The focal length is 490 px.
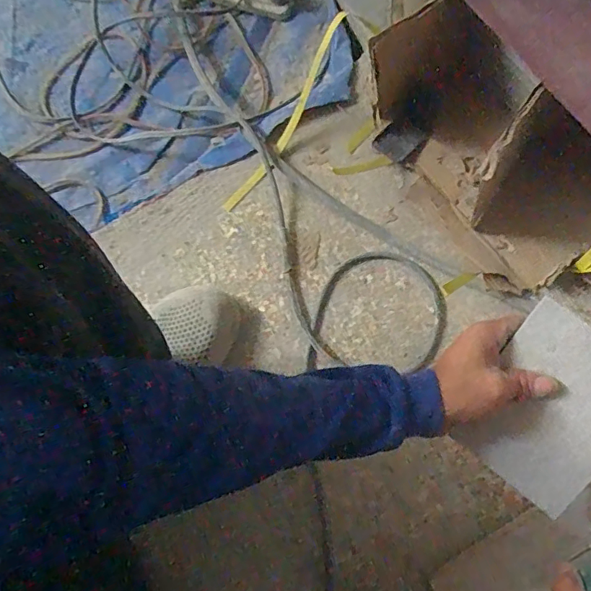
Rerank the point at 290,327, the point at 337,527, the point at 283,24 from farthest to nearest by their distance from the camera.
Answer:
the point at 283,24, the point at 290,327, the point at 337,527

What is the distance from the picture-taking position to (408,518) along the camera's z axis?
0.548 meters

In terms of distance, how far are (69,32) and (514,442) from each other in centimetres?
89.8

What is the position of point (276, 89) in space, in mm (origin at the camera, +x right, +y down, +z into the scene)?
(-24, -313, 746)

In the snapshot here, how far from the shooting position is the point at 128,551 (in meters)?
0.488

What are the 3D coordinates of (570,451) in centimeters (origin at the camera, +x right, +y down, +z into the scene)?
(22.3, 12.7, 37.1)

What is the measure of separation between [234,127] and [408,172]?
0.239 m

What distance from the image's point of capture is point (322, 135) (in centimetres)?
65.9

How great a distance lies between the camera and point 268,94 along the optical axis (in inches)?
29.52

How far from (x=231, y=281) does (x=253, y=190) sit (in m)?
0.124

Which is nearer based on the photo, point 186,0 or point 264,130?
point 264,130

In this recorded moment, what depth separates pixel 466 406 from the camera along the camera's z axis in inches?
14.00

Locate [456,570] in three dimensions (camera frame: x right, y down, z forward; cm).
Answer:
(17.5, 29.3, 51.6)

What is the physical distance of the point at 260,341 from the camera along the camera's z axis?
628mm

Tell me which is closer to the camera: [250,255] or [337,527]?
[337,527]

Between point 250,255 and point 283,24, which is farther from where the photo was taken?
point 283,24

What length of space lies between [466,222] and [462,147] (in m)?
0.101

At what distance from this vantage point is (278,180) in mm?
660

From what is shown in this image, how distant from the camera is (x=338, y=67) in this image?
67.8 centimetres

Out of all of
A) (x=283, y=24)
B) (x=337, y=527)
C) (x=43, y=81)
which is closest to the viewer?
(x=337, y=527)

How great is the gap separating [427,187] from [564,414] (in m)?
0.335

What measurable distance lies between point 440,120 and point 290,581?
22.10 inches

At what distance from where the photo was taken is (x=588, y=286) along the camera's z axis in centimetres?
53.8
